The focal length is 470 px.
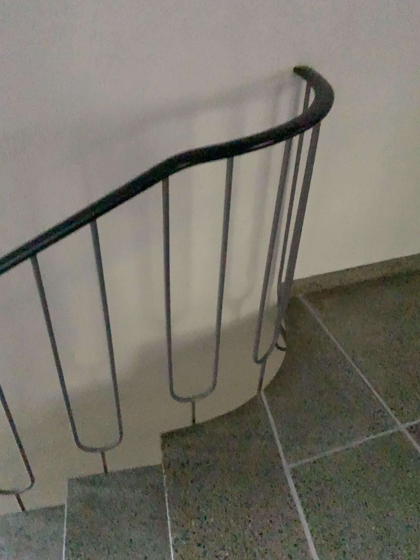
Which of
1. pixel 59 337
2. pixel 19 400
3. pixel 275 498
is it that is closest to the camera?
pixel 275 498

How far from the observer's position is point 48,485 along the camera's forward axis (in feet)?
7.24

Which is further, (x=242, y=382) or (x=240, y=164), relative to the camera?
(x=242, y=382)

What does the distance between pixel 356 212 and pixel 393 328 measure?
48cm

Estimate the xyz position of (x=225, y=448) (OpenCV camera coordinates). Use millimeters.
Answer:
(49, 533, 1426)

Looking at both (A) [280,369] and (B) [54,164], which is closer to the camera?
(B) [54,164]

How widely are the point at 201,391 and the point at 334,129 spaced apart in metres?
1.22

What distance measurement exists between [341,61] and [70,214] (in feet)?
3.17

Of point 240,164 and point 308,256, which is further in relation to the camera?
point 308,256

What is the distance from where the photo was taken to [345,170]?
5.63 ft

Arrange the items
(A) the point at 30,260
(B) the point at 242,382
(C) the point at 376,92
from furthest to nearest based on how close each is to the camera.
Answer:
1. (B) the point at 242,382
2. (C) the point at 376,92
3. (A) the point at 30,260

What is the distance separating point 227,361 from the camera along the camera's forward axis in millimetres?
2160

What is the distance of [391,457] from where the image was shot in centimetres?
141

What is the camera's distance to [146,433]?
224cm

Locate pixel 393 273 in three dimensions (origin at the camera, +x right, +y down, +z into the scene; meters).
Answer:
(0.83, 0.00, 2.10)

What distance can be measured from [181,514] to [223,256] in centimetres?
71

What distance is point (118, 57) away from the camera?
123 centimetres

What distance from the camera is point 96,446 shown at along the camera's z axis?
2.02 m

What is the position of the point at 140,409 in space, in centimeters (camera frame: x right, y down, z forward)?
(-32, 62, 214)

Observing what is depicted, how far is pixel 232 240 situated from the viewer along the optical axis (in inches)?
69.1

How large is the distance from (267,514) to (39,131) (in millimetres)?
1214

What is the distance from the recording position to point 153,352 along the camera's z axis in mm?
1963

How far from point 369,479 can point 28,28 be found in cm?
151
